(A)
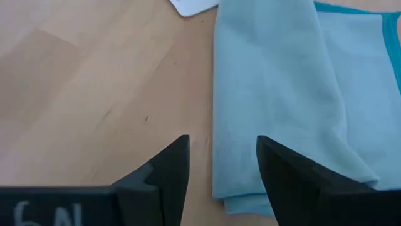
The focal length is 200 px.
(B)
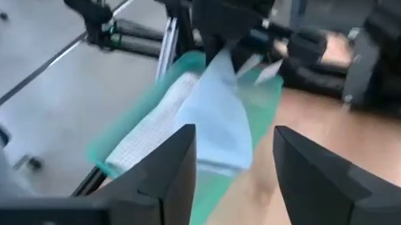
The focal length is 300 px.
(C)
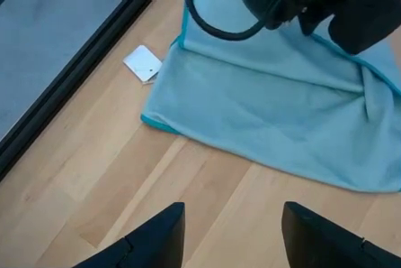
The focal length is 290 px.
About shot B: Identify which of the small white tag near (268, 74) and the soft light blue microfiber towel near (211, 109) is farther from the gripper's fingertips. The small white tag.
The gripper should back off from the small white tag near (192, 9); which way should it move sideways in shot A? Right.
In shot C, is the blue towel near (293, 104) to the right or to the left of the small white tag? Right.
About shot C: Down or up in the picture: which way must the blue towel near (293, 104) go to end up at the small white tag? Up.
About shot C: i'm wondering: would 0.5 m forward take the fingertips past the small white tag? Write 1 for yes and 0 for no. 1
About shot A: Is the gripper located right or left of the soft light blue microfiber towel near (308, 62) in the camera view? Left.
